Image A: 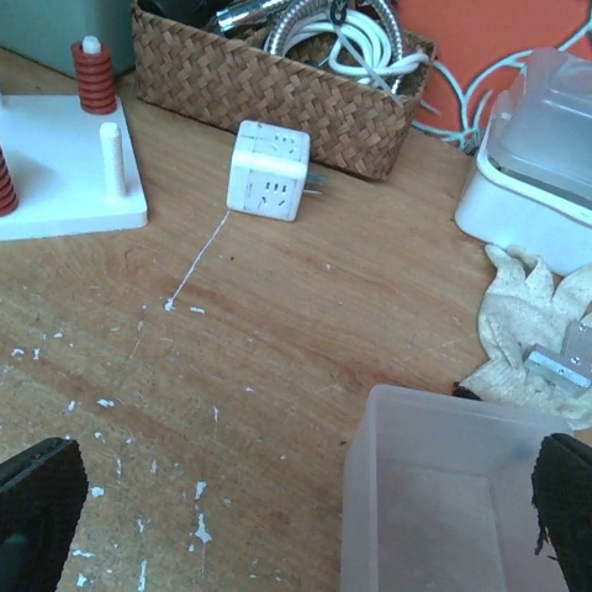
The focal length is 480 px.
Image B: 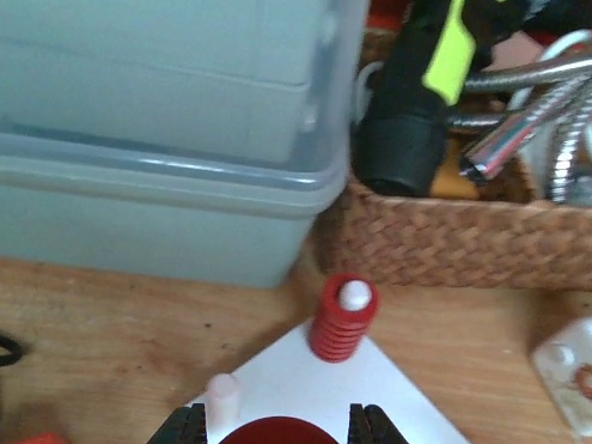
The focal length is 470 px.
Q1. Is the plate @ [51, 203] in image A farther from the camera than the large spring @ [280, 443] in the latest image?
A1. Yes

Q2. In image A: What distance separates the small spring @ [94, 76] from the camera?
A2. Roughly 39.0 centimeters

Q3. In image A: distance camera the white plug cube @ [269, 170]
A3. Roughly 35.8 centimeters

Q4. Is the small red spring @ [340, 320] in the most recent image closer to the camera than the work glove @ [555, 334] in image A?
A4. Yes

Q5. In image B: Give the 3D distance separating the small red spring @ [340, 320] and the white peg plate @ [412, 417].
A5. Roughly 7.7 centimeters

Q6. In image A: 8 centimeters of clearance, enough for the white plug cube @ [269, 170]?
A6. Yes

